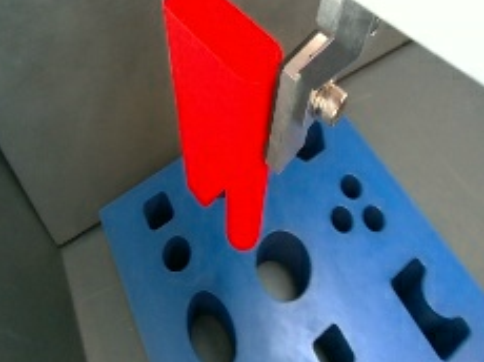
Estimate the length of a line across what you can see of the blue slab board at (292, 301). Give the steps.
True size ≈ 24.1 cm
Opposite edges: (143, 340), (455, 259)
Size in the image = √((455 - 143)² + (340 - 259)²) = 322 px
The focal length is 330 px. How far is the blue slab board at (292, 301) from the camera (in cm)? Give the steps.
Distance from the camera = focal length · true size / size in the image = 330 · 24.1 / 322 = 24.7 cm
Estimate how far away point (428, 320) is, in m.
0.249
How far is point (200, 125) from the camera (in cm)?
15.1
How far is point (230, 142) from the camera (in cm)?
13.6
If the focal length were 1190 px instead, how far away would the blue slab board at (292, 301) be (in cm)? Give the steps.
Distance from the camera = focal length · true size / size in the image = 1190 · 24.1 / 322 = 89.1 cm
